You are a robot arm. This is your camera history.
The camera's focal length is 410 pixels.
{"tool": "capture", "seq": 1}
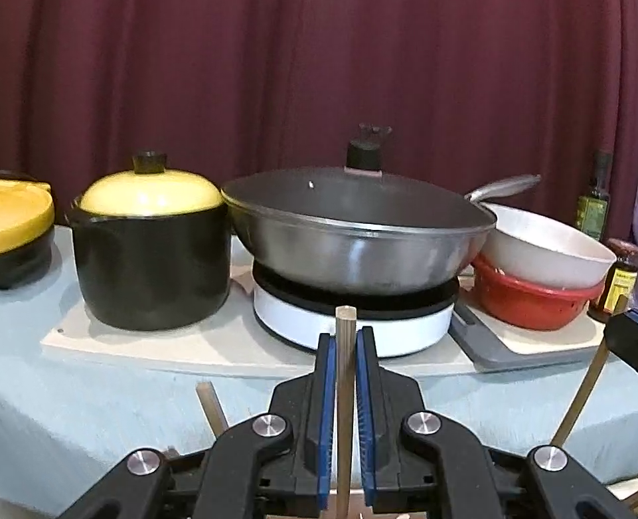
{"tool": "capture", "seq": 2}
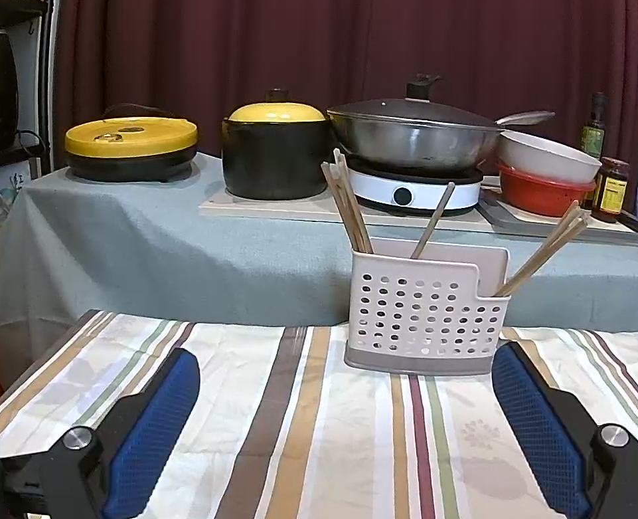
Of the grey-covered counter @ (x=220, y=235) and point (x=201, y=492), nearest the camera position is point (x=201, y=492).
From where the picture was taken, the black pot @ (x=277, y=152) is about 69.9 cm away.
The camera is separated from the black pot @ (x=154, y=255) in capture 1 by 42.8 cm.
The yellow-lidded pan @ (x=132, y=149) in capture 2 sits 67.8 cm from the camera.
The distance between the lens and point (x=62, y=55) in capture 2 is 91.4 cm.
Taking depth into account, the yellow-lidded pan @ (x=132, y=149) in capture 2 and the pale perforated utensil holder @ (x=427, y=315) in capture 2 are 58.9 cm apart.
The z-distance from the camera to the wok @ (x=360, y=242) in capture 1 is 36.1 cm.
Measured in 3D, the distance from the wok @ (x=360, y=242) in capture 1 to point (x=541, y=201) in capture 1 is 72.3 cm.
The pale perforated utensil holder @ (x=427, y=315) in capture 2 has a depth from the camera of 43.9 cm.
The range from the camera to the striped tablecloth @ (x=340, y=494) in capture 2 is 30.3 cm.
